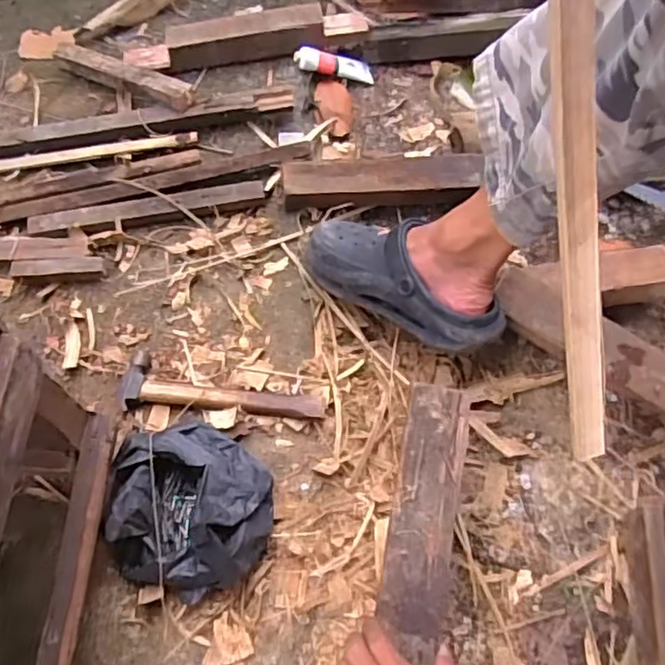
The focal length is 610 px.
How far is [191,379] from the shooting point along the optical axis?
2.464 ft

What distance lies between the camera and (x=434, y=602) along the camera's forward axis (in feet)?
1.839

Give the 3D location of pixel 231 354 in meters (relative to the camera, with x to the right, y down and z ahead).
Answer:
(-0.127, 0.027, 0.760)

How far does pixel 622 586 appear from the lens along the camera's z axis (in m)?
0.707

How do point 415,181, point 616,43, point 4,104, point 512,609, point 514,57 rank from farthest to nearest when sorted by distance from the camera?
1. point 4,104
2. point 415,181
3. point 512,609
4. point 514,57
5. point 616,43

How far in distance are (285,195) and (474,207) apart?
0.293 meters

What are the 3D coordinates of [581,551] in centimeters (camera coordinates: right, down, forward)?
(28.0, 24.7, 72.4)

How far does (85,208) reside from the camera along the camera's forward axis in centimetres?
84.1

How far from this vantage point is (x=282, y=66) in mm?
982

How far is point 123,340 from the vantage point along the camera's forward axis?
30.38 inches

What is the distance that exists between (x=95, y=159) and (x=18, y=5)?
16.02 inches

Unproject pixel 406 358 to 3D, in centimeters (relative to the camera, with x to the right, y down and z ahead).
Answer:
(9.4, 3.3, 80.5)

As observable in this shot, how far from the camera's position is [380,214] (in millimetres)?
903

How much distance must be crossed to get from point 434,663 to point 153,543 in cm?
29.2

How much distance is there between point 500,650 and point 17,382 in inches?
22.13

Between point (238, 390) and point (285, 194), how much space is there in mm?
287

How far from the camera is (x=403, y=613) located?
1.813 feet

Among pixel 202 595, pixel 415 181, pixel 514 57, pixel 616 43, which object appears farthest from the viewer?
pixel 415 181

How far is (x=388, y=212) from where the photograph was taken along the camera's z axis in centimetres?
90.2

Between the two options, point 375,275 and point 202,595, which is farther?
point 375,275

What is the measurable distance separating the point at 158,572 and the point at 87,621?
0.098 metres

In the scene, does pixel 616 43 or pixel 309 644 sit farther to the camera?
pixel 309 644

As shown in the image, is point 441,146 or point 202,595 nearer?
point 202,595
